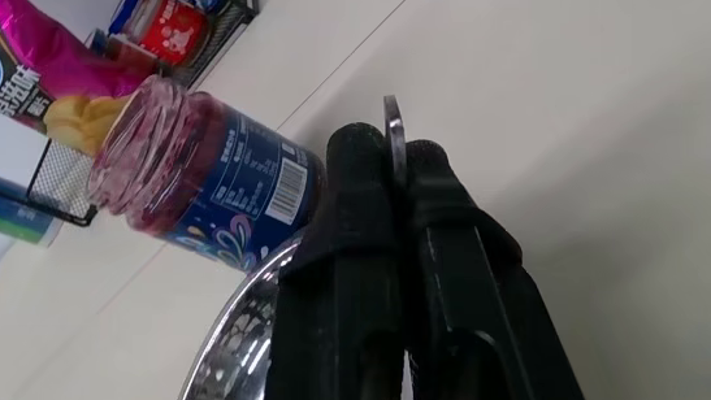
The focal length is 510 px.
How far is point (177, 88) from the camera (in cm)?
20.3
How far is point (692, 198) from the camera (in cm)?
10.9
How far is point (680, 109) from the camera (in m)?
0.121
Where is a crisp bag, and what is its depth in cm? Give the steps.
Location: (14, 59)
Opposite edges: (8, 114), (62, 27)
Size in the image = sqrt((62 - 8)**2 + (114 - 27)**2) = 102 px
True size ~ 10.0 cm
Depth = focal length * true size / size in the image = 510 * 10.0 / 102 = 50.0 cm
